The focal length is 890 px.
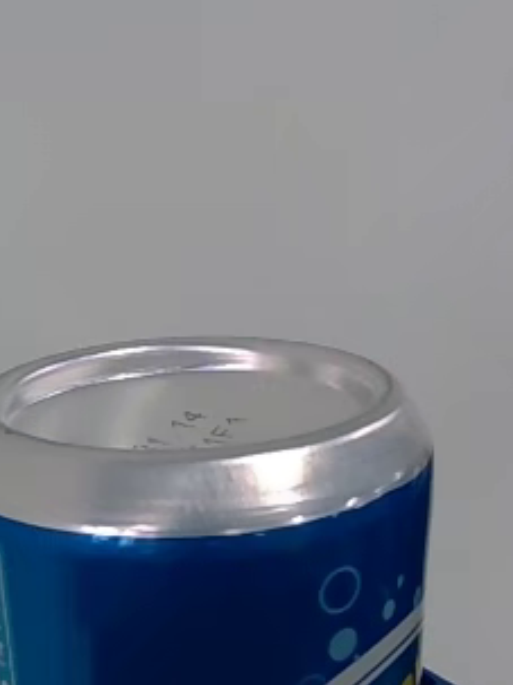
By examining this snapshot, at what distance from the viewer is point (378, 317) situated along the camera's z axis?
33.3cm

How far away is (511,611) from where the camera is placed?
0.482 m

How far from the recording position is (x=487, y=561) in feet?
1.471

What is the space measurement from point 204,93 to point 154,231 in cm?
4.0

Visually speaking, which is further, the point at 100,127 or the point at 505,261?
the point at 505,261

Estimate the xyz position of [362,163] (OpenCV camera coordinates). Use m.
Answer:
(0.035, -0.060, 0.304)

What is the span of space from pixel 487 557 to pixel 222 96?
0.957ft

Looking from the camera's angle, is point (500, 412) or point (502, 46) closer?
point (502, 46)

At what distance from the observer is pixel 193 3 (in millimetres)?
236

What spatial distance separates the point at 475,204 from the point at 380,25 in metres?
0.096

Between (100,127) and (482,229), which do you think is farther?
(482,229)

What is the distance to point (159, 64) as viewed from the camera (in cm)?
23.4

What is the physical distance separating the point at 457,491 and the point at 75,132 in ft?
0.858

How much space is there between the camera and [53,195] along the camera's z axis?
8.65 inches

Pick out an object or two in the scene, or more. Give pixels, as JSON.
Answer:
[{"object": "small blue can", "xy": [188, 618]}]

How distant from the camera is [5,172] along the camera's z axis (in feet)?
0.684

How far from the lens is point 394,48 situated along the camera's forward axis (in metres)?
0.303

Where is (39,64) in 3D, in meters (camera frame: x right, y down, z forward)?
(-0.051, -0.065, 0.208)
